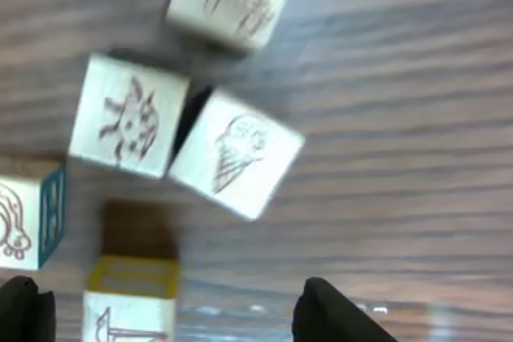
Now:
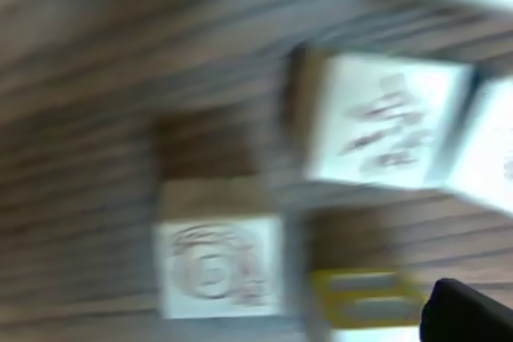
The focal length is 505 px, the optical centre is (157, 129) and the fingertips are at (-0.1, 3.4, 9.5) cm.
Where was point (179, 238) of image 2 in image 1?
out of view
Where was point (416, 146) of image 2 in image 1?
[150, 138]
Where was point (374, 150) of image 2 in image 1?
[117, 137]
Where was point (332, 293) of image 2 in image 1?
[104, 270]
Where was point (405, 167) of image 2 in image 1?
[139, 155]
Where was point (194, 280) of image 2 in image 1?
out of view
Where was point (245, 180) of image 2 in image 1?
[48, 163]
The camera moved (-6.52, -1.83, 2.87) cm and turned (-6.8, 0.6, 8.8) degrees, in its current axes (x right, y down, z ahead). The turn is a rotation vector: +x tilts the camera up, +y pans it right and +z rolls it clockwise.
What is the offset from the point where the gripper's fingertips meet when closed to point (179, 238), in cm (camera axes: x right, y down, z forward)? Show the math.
Same point in image 1: out of view, so can't triangulate
Depth by eye ≈ 12.7 cm
Right of the camera = (x − centre x) × depth / focal length = (179 − 157) × 12.7 / 505 = 0.6 cm
Down from the camera = (y − centre y) × depth / focal length = (238 − 129) × 12.7 / 505 = 2.7 cm
From the fingertips = (right, down, depth) − fingertips = (0.6, 2.7, 12.7) − (-0.1, 3.4, 9.5) = (0.7, -0.7, 3.2) cm
Between the fingers? no
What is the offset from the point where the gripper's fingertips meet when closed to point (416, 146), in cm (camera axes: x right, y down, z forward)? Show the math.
Same point in image 1: (150, 138)
Lens distortion: small
Without the rotation = (150, 138) rotated by (6.8, -0.6, -8.8) degrees = (142, 80)
Disparity in x = 142 − 416 = -274 px
Pixels from centre = 142 − 157 = -15 px
Depth = (focal length × move right − pixels from centre × move ahead) / disparity = (505 × (-6.52) − (-15) × 2.87) / (-274) = (-3292.6 − (-43.05)) / (-274) = -3249.55 / (-274) = 11.9 cm
Right of the camera = (x − centre x) × depth / focal length = (416 − 157) × 11.9 / 505 = 6.1 cm
Down from the camera = (y − centre y) × depth / focal length = (146 − 129) × 11.9 / 505 = 0.4 cm
From the fingertips = (right, down, depth) − fingertips = (6.1, 0.4, 11.9) − (-0.1, 3.4, 9.5) = (6.2, -3.0, 2.4) cm
Between the fingers? no
